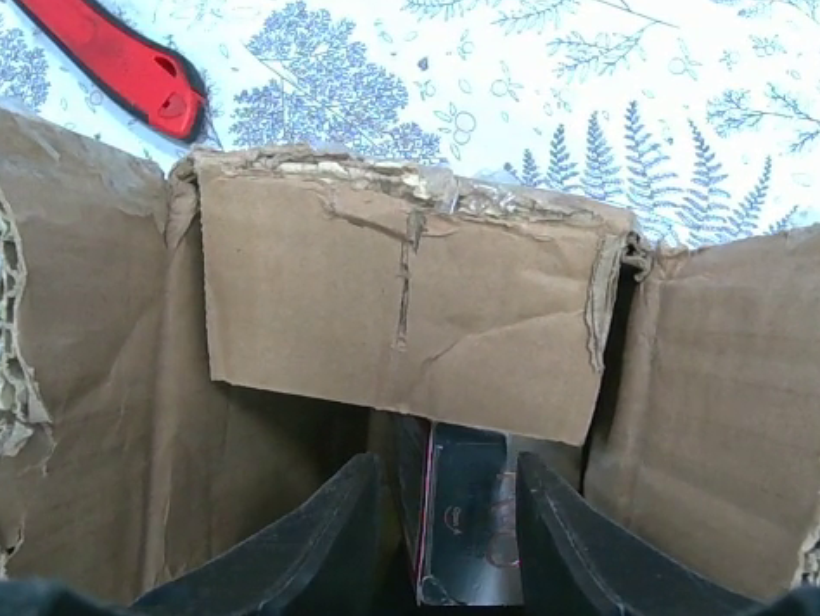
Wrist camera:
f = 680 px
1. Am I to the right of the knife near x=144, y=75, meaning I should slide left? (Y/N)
Y
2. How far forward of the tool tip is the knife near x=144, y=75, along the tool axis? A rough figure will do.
26cm
